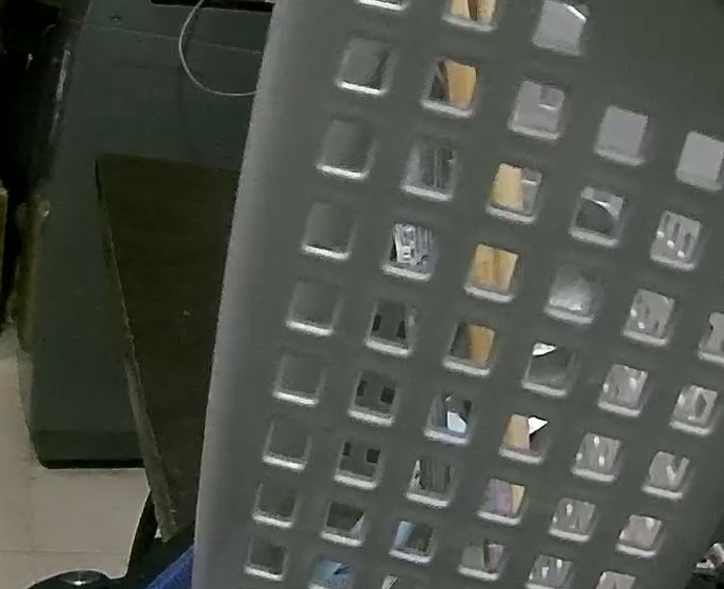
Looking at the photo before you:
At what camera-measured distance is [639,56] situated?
0.077 metres

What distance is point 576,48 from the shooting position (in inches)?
3.05

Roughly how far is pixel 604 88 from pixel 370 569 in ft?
0.220

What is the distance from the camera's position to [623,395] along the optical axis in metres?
0.090

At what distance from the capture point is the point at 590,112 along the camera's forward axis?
80 millimetres

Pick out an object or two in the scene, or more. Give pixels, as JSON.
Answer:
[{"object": "grey perforated utensil holder", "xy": [512, 218]}]

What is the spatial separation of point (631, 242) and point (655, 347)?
1.3cm

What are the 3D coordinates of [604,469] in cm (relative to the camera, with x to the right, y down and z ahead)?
(3.0, 2.2, 9.3)

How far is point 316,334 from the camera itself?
9.1 centimetres

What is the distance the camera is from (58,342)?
4.233 ft

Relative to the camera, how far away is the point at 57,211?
122.6 centimetres

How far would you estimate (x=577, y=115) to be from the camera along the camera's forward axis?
0.263 feet

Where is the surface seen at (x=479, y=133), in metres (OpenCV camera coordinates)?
(0.012, -0.017, 0.082)
